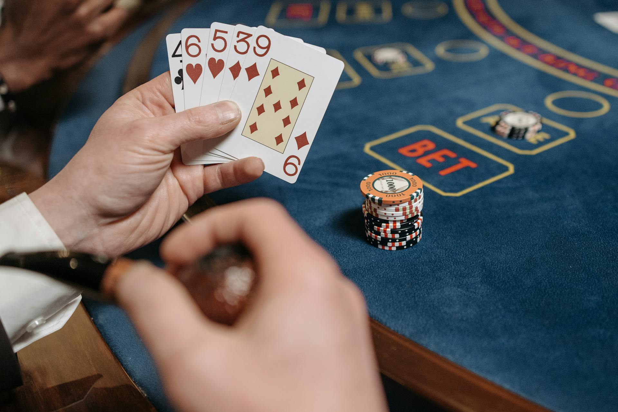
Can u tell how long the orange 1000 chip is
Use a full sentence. Tip to tip, the orange 1000 chip measures about 0.04 metres.
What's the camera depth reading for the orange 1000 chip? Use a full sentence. The depth of the orange 1000 chip is 0.48 metres.
